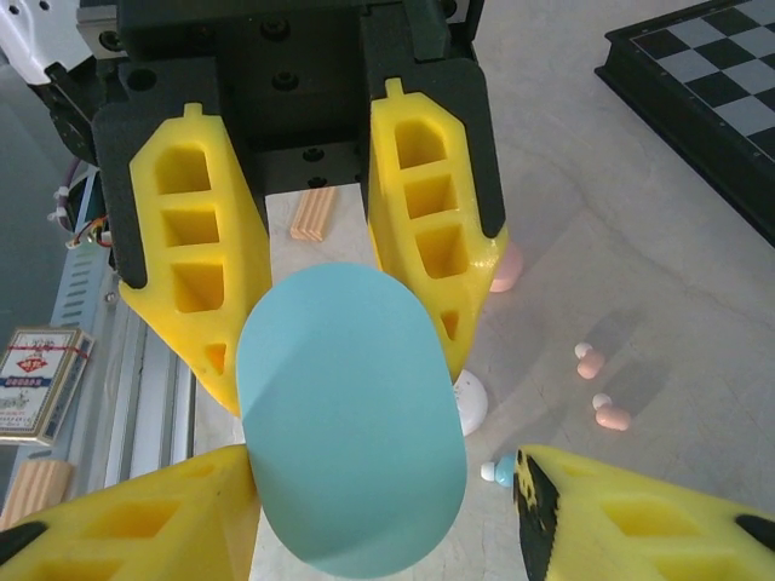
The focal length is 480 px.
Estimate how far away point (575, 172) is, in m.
0.445
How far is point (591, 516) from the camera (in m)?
0.064
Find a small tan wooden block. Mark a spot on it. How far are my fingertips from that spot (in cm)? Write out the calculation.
Where the fingertips would meet: at (389, 471), depth ~ 9.3 cm
Small tan wooden block: at (313, 214), depth ~ 43.4 cm
Ahead = object depth - fingertip depth = 43.4 - 9.3 = 34.1 cm
Right of the fingertips ~ -6.4 cm
Down from the fingertips ~ -10.5 cm
Total distance = sqrt(ahead**2 + right**2 + down**2) = sqrt(34.1**2 + (-6.4)**2 + (-10.5)**2) = 36.2 cm
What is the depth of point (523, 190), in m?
0.440
